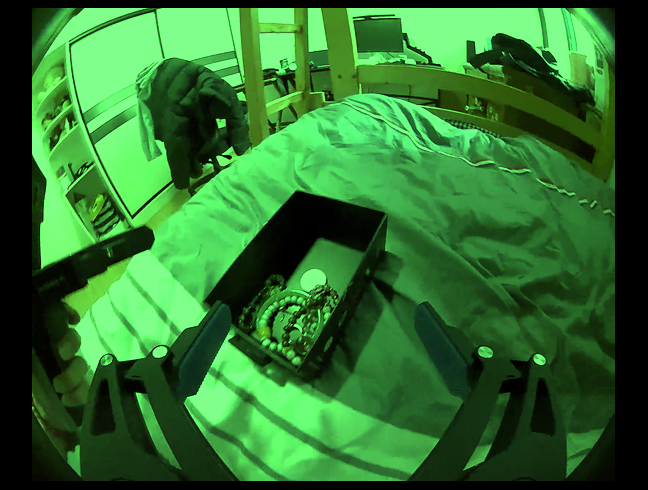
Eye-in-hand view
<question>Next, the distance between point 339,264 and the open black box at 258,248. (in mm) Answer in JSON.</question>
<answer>{"value_mm": 99}</answer>
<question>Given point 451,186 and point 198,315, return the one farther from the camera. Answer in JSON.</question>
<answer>{"value": "point 451,186"}</answer>
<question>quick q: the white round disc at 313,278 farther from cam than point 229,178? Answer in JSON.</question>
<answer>{"value": false}</answer>
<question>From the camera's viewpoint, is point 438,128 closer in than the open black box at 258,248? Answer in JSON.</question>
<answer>{"value": false}</answer>
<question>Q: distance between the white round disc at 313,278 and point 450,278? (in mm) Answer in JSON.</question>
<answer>{"value_mm": 160}</answer>
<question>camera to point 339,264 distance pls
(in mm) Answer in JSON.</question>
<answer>{"value_mm": 275}</answer>
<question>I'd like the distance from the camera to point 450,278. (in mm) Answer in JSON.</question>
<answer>{"value_mm": 221}</answer>
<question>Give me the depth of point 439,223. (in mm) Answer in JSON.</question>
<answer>{"value_mm": 277}</answer>
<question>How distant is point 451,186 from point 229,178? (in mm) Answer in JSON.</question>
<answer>{"value_mm": 387}</answer>
